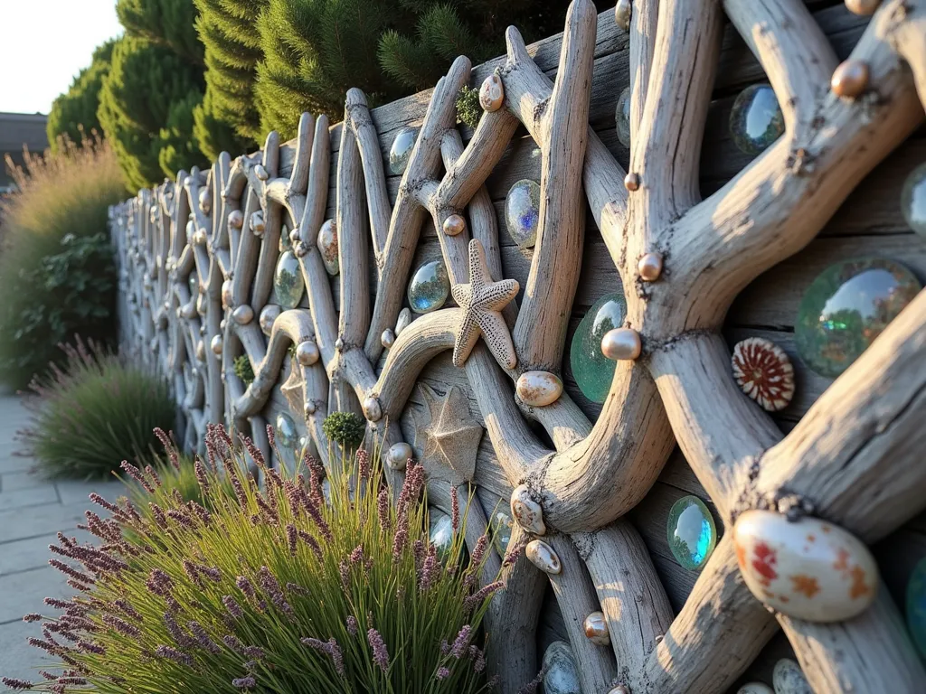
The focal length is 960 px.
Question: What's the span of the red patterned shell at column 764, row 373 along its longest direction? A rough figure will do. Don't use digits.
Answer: Fifty-three millimetres.

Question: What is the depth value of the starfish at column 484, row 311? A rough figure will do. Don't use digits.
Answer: Eight hundred fifty-three millimetres.

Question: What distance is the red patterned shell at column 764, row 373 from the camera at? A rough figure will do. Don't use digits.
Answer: Six hundred forty-four millimetres.

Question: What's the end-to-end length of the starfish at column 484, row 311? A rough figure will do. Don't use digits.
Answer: One hundred twelve millimetres.

